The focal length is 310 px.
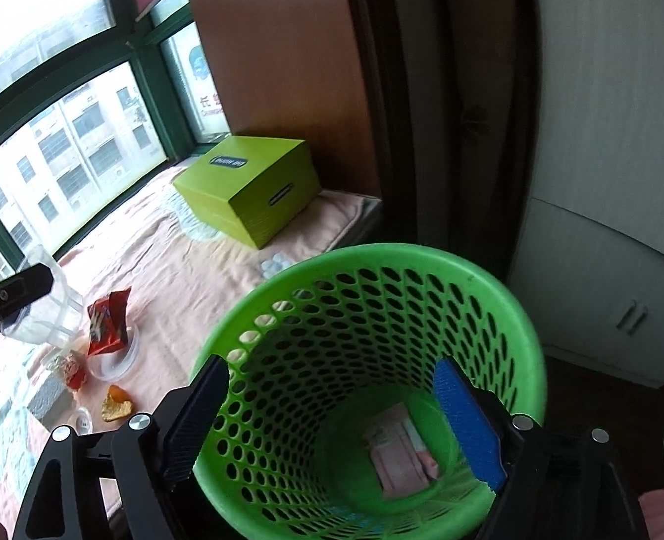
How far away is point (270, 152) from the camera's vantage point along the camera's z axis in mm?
388

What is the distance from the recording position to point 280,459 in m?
0.27

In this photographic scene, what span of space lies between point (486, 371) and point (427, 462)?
16.9 centimetres

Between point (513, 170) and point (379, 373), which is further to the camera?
point (513, 170)

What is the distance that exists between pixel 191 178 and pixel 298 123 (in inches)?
7.37

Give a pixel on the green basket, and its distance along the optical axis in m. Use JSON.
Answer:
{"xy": [369, 275], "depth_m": 0.308}

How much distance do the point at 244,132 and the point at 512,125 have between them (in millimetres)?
530

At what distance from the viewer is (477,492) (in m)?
0.12

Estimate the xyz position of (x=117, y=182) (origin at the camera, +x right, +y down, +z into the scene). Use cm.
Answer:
(-65.6, -27.4, 73.7)

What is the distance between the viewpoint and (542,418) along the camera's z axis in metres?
0.13

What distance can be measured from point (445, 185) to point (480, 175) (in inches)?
3.54

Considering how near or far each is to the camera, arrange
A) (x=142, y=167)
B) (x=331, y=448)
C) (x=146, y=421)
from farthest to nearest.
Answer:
1. (x=142, y=167)
2. (x=331, y=448)
3. (x=146, y=421)

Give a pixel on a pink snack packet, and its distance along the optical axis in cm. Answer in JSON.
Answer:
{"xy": [403, 448], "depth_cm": 33.7}

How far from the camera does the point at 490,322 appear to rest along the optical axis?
223 millimetres

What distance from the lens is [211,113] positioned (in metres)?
1.02

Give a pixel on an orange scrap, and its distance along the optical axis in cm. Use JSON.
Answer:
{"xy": [115, 406], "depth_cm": 24.3}

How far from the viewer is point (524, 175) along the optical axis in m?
0.53

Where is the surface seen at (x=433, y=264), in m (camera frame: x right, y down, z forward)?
(0.091, -0.005, 0.265)

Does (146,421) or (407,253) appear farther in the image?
(407,253)

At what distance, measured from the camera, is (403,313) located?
0.32 metres
